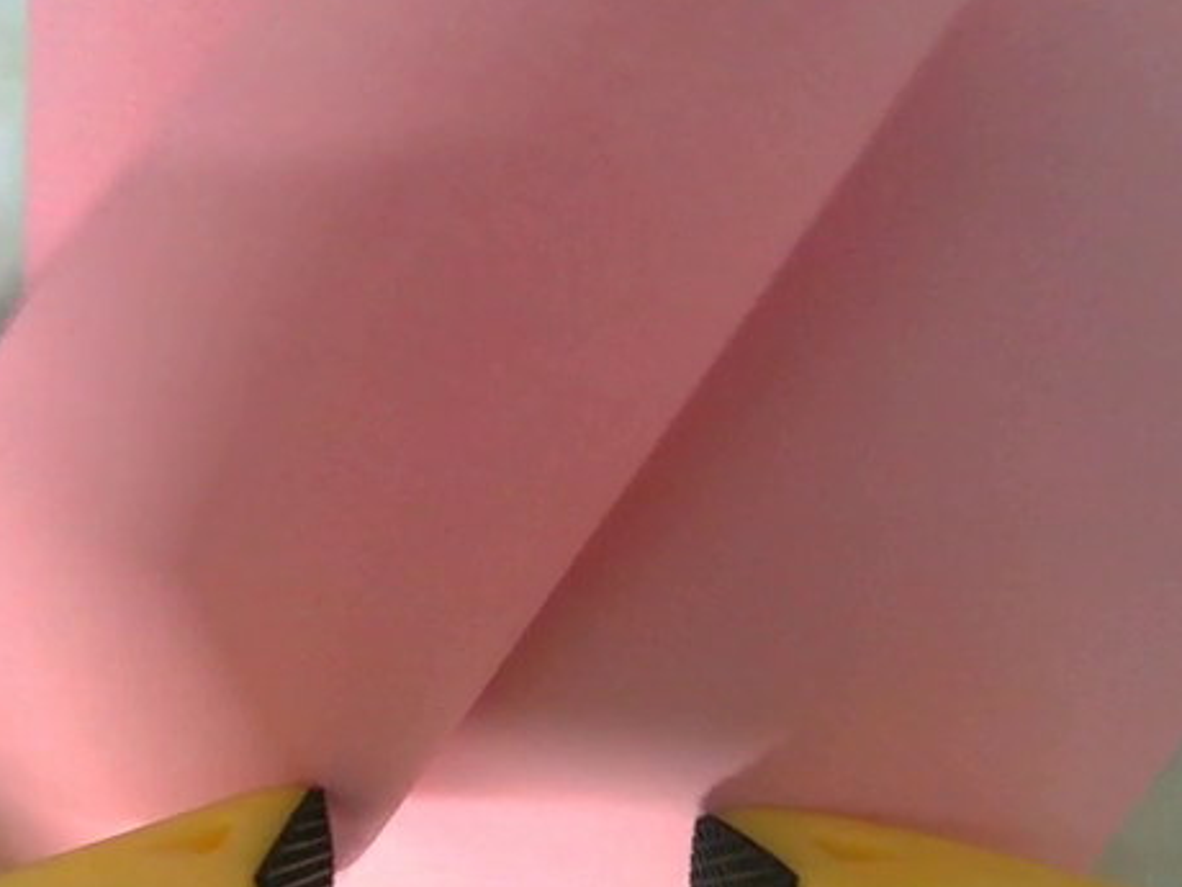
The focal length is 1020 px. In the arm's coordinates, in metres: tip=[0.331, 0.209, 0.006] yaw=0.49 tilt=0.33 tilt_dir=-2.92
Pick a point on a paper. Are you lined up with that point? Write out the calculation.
Paper: at (553, 340)
Going straight down, the gripper lands at: (533, 835)
Error right in the image ≈ 0.002 m
Error up in the image ≈ 0.048 m
Image right, in the arm's axes = (cos(yaw), sin(yaw)) = (cos(0.49), sin(0.49)) = (0.882, 0.471)
Image up, in the arm's axes = (-sin(yaw), cos(yaw)) = (-0.471, 0.882)
Move = error right · image right + error up · image up = 0.002 · (0.882, 0.471) + 0.048 · (-0.471, 0.882) = (-0.021, 0.043) m
Target = tip + move = (0.331, 0.209) + (-0.021, 0.043) = (0.310, 0.252) m
Distance to move = √((-0.021)² + 0.043²) = 0.048 m
Lined up (within 0.02 m)? 0.048 ≥ 0.02, so no
